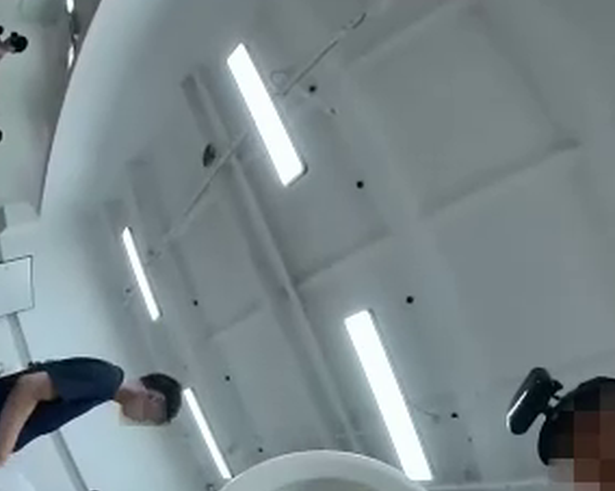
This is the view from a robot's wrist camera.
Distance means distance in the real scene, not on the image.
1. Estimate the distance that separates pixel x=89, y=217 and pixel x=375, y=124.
4.74 m
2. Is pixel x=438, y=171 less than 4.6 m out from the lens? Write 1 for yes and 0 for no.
1
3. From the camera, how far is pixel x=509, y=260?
2.29 m
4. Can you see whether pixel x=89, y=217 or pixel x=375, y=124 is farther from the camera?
pixel x=89, y=217
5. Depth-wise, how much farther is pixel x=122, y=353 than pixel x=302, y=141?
1.04 m
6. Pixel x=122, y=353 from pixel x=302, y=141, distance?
3.82 m
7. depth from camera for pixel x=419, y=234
2.72 m
